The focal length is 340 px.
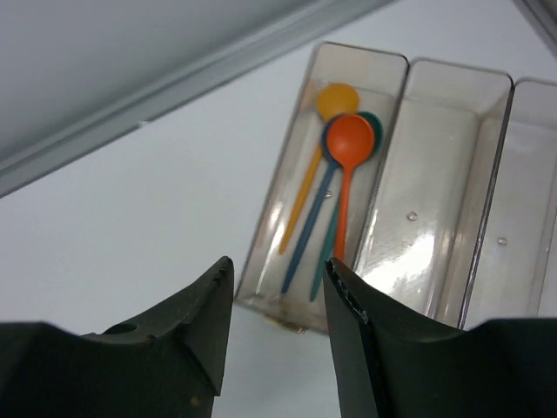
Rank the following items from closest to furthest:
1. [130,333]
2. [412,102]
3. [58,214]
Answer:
[130,333] < [412,102] < [58,214]

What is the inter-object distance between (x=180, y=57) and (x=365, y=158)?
0.766 feet

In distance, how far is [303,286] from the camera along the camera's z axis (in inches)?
11.98

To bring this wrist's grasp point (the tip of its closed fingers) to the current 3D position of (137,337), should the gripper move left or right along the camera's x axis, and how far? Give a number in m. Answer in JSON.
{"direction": "left", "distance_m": 0.026}

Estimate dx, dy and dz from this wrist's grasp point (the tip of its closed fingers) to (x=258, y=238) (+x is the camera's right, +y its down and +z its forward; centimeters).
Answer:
(-2.1, 0.2, 17.1)

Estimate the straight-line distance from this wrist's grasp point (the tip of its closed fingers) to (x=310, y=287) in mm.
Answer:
163

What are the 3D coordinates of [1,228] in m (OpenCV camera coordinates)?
(-0.306, 0.019, 0.368)

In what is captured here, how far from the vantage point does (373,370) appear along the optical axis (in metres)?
0.07

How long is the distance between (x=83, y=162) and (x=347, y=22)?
32.0cm

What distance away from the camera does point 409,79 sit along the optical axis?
0.33 m

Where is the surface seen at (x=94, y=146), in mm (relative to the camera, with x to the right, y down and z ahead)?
(-210, -72, 378)

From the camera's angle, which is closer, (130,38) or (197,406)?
(197,406)

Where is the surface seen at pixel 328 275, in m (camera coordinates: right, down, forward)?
(0.017, 0.024, 0.130)

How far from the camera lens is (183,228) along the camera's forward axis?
336 mm

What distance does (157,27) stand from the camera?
331 millimetres

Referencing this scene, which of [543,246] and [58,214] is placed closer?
[543,246]

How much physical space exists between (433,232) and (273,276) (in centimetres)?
14.7

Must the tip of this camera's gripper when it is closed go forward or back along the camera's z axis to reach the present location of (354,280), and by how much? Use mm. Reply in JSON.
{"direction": "back", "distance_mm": 37}

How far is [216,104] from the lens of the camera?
1.175 ft

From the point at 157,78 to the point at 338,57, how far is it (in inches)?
7.94

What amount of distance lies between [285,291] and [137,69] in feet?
0.92

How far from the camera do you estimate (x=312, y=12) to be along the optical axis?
0.37 meters

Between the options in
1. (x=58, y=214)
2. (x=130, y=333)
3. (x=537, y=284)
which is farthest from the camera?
(x=58, y=214)

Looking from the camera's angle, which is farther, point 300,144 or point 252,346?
point 300,144

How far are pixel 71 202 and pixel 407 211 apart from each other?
0.34 metres

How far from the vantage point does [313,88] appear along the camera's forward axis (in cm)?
33.9

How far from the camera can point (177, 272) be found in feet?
1.08
